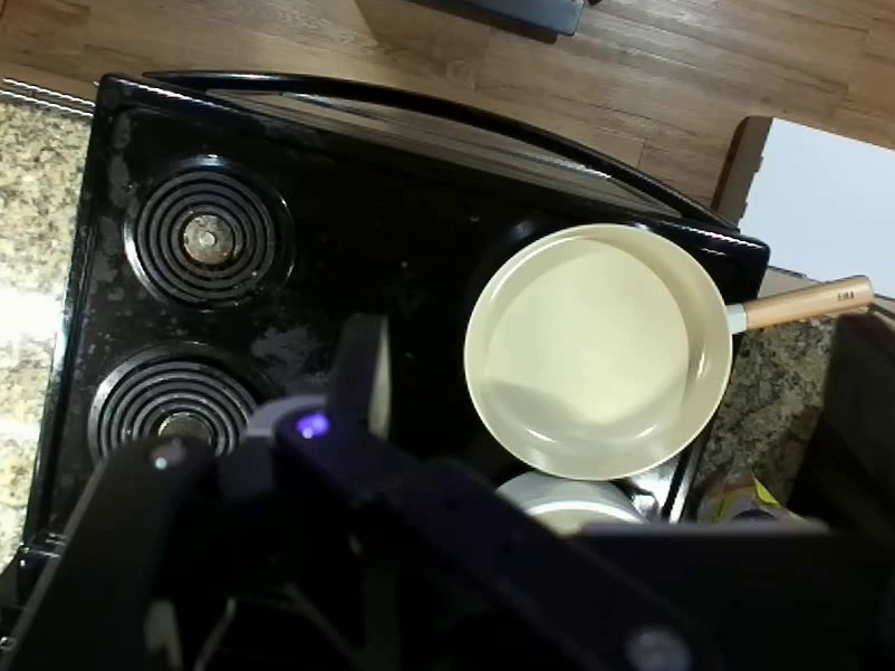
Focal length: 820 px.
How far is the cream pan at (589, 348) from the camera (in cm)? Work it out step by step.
Real size ~ 22.9 cm
Edge pixels: (578, 227), (717, 405)
Size in the image = sqrt((717 - 578)**2 + (405 - 227)**2) = 226 px
Depth = focal length * real size / size in the image = 820 * 22.9 / 226 = 83.1 cm
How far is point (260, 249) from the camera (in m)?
0.790
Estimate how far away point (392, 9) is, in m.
2.019
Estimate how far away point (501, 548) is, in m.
0.086
